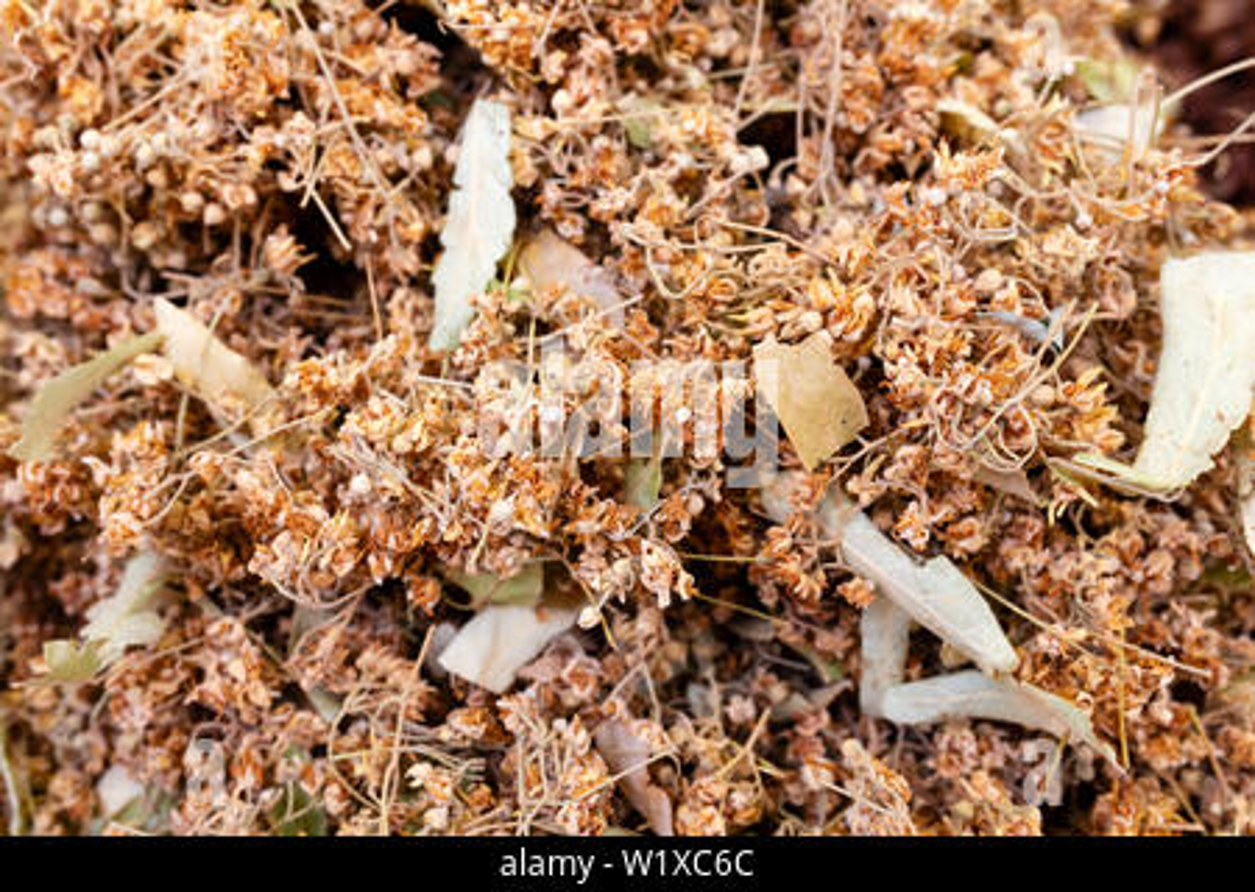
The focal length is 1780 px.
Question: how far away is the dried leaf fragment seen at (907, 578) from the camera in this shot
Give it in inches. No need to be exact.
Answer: 11 inches

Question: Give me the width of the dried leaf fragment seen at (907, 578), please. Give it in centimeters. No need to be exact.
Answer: 1 centimeter

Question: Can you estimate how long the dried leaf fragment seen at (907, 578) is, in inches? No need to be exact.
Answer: 2 inches

